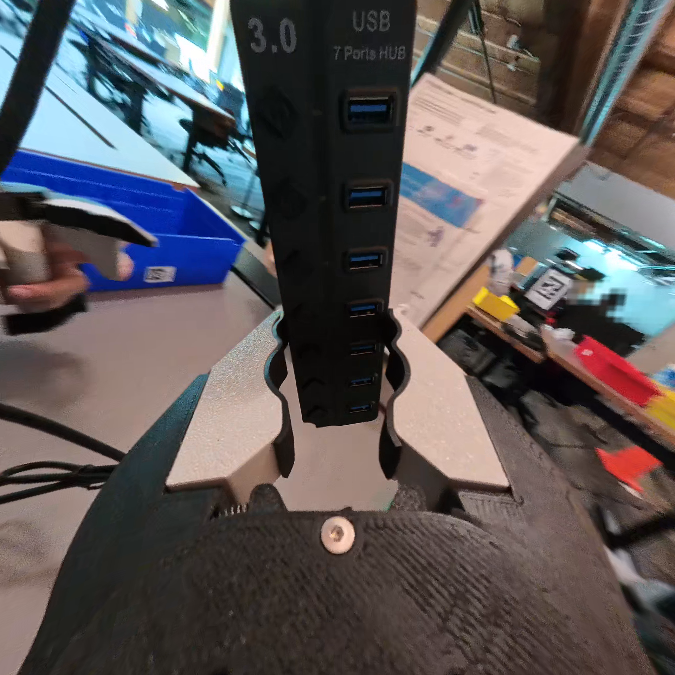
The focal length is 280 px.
<question>Give the depth of the spot at 23,587 relative to the camera. Use inches.</question>
<answer>7 inches</answer>
<question>Camera distance of the spot at 249,225, in inches?</question>
<answer>118 inches</answer>
<question>Quick sanity check: the spot at 62,238 more than 20 inches out from the camera?</question>
<answer>no</answer>
